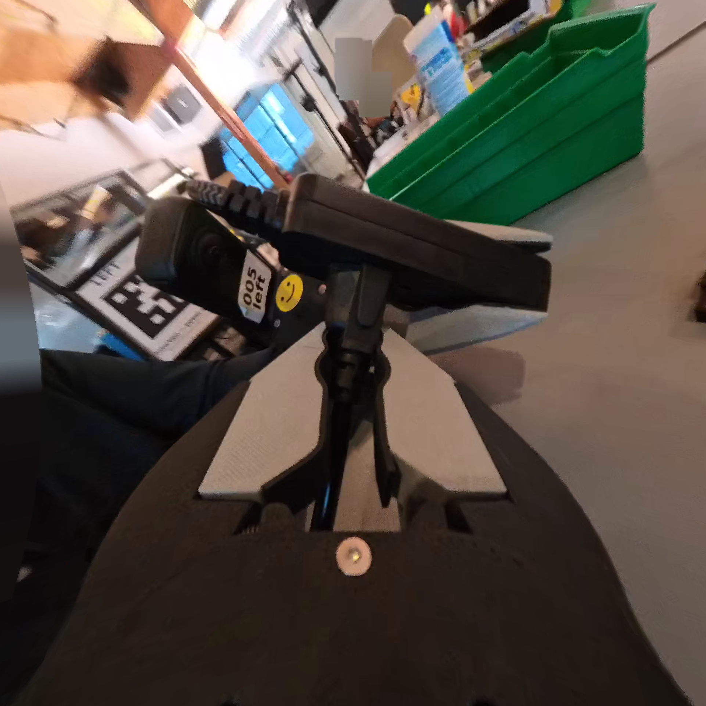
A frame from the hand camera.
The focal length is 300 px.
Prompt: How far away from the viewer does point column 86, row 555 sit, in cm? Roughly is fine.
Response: 27 cm

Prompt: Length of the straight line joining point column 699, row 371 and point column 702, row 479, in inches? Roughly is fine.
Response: 2 in

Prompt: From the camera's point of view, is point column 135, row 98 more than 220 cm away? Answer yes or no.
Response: yes

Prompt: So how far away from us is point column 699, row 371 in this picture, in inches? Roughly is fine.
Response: 6 in

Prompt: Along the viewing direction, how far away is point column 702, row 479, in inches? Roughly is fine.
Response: 5 in

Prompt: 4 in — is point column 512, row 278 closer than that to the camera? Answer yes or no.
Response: no

